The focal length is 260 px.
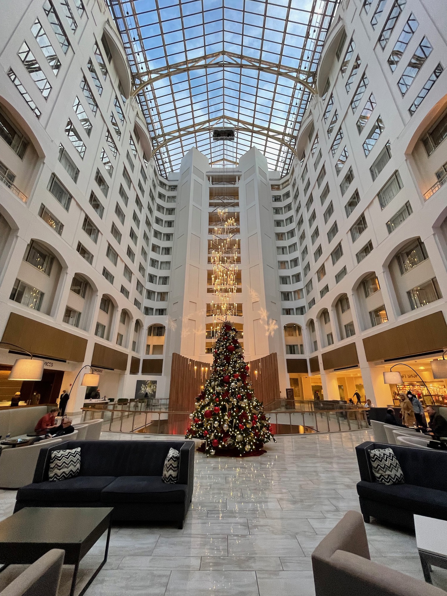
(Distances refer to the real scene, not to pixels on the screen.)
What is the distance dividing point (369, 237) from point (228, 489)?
17018 mm

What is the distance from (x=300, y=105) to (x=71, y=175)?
24.9 meters

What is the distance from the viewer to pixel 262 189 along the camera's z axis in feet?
108

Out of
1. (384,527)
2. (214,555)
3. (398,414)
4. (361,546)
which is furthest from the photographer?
(398,414)

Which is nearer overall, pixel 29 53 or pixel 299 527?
pixel 299 527

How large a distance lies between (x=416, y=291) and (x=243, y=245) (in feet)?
65.0

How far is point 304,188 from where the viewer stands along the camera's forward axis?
29250mm

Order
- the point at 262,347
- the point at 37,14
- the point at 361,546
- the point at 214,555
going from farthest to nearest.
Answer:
the point at 262,347 → the point at 37,14 → the point at 214,555 → the point at 361,546

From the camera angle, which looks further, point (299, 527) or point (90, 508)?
point (299, 527)

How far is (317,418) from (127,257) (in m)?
21.0

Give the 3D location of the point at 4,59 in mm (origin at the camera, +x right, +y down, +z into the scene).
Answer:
(-8957, -9736, 10812)

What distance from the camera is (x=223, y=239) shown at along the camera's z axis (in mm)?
29016

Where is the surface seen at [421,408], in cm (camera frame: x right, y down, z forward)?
(694, 386, 928)

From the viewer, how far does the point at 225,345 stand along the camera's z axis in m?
8.40

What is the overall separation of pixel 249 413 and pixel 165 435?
400 centimetres

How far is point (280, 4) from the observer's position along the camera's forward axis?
21359 mm

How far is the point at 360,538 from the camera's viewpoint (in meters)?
1.83

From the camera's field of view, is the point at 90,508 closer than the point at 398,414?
Yes

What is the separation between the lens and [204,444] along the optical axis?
7.64m

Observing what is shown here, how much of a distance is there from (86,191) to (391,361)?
2189 centimetres

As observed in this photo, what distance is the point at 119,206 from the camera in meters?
23.3

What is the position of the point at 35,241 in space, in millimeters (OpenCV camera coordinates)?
(-9806, -2938, 13766)

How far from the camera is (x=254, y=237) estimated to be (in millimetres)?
30297
